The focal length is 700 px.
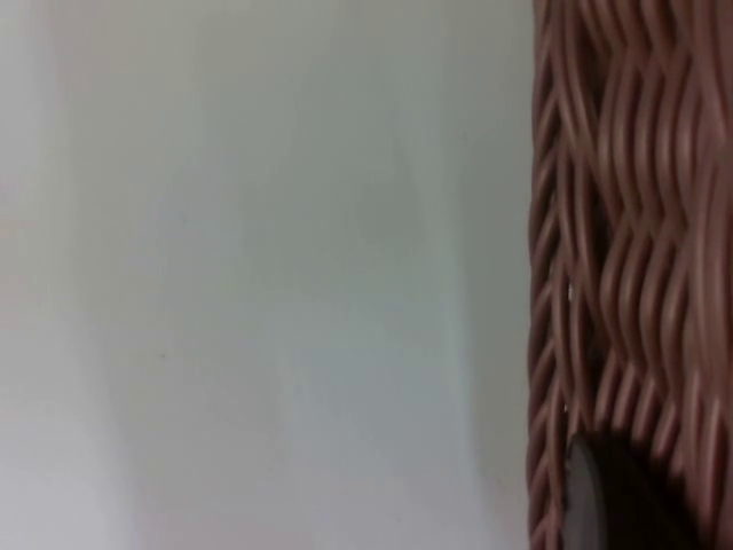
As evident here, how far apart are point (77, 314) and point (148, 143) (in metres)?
0.051

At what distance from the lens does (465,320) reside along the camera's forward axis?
0.236 m

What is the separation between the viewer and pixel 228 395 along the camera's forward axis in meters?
0.211

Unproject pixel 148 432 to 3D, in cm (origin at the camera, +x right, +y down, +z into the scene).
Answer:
(-6.4, 4.2, 20.4)

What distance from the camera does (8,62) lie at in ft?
0.605

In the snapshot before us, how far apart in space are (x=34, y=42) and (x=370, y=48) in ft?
0.307

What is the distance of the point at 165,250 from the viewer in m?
0.202

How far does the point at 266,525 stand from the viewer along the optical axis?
218mm

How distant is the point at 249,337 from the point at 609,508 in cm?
12.6

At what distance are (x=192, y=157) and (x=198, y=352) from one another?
0.185 feet

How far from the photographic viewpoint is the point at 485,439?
0.797ft

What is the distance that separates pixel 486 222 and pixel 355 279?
0.162ft

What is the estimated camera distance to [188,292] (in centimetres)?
20.5

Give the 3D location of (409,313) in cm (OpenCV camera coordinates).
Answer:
(1.3, 0.8, 22.9)

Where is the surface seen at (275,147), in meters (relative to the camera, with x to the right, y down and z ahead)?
(-0.028, -0.042, 0.210)

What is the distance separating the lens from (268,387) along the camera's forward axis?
0.705ft

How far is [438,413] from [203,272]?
0.090m

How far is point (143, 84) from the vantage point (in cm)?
19.7
